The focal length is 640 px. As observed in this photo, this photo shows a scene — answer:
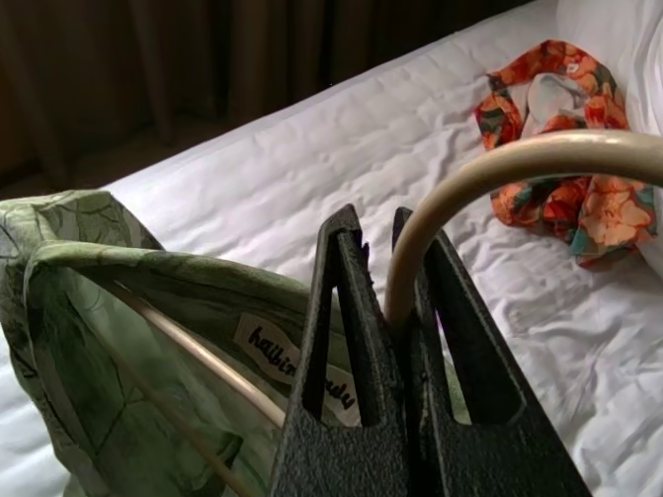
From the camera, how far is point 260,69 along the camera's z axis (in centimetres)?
182.1

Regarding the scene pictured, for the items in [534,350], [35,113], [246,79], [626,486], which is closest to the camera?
[626,486]

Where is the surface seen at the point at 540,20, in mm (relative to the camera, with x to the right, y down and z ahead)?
(437, -477, 1323)

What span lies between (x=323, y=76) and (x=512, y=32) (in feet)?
2.698

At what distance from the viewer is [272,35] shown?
1787 mm

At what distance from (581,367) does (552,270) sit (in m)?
0.161

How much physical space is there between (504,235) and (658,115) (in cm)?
29.7

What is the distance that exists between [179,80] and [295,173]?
42.07 inches

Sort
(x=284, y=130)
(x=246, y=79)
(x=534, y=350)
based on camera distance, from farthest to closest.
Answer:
(x=246, y=79) → (x=284, y=130) → (x=534, y=350)

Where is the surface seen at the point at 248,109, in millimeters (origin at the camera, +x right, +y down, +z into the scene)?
(-253, -420, 1924)

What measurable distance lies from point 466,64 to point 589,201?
1.389 ft

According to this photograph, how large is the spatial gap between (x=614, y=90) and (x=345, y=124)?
0.447 meters

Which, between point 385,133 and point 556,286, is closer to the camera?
point 556,286

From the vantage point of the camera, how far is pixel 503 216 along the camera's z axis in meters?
1.008

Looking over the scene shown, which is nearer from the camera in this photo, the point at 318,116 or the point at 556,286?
the point at 556,286

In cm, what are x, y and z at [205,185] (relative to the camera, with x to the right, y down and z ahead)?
(-20.3, -10.0, 101.4)

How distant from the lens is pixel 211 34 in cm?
183.5

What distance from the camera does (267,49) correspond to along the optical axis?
1823mm

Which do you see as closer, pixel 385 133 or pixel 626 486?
pixel 626 486

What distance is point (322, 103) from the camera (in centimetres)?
114.4

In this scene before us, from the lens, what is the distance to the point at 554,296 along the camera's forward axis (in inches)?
36.93

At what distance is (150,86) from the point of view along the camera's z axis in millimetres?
1818

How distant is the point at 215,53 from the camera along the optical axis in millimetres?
1902
